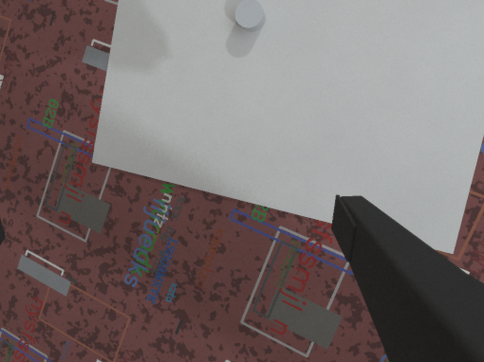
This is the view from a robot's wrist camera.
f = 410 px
Question: How far laterally do the gripper fingers have to travel to be aligned with the cap in cm? No need to be exact. Don't use digits.
Answer: Right: four centimetres.

Question: Determine if the point at 22,306 is positioned left of the end effector. (Y/N)
Answer: Y.

Question: How far forward until the jaws are level with the cap in cm? No need to be exact. Don't use digits.
Answer: Fifteen centimetres.

Question: Is the gripper pointing at the point at 151,153 tightly enough, meaning within 3.9 centimetres? (Y/N)
Answer: N.

